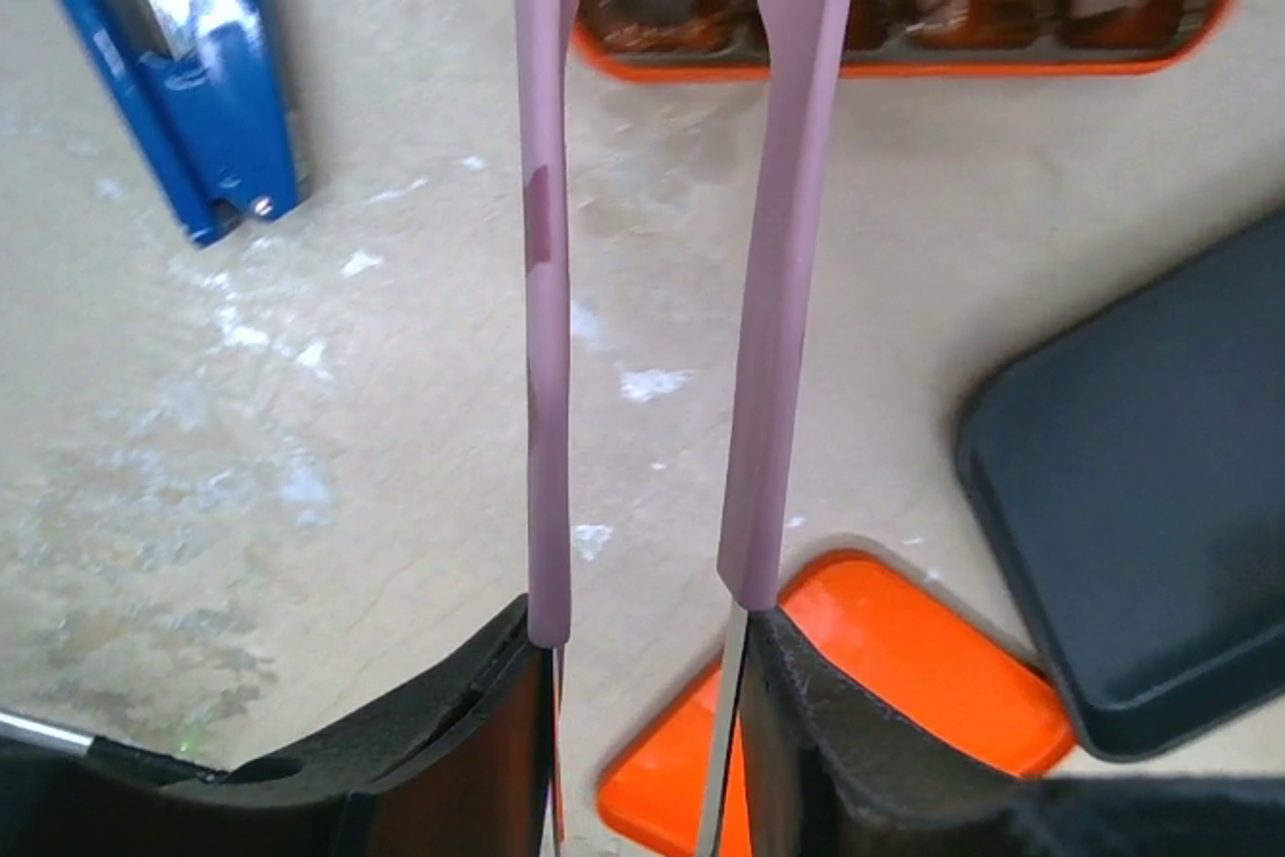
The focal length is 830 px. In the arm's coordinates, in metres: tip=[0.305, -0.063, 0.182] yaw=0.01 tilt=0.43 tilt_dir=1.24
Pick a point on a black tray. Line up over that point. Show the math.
Black tray: pixel (1228, 453)
Going straight down, the gripper lands at: (598, 346)
Error right in the image ≈ 0.271 m
Error up in the image ≈ -0.056 m
Image right, in the arm's axes = (cos(yaw), sin(yaw)) = (cos(0.01), sin(0.01)) = (1.000, 0.010)
Image up, in the arm's axes = (-sin(yaw), cos(yaw)) = (-0.010, 1.000)
Move = error right · image right + error up · image up = 0.271 · (1.000, 0.010) + (-0.056) · (-0.010, 1.000) = (0.272, -0.053) m
Target = tip + move = (0.305, -0.063) + (0.272, -0.053) = (0.577, -0.116) m
Length of the move = √(0.272² + (-0.053)²) = 0.277 m
Lined up before the move (within 0.02 m)? 0.277 ≥ 0.02, so no
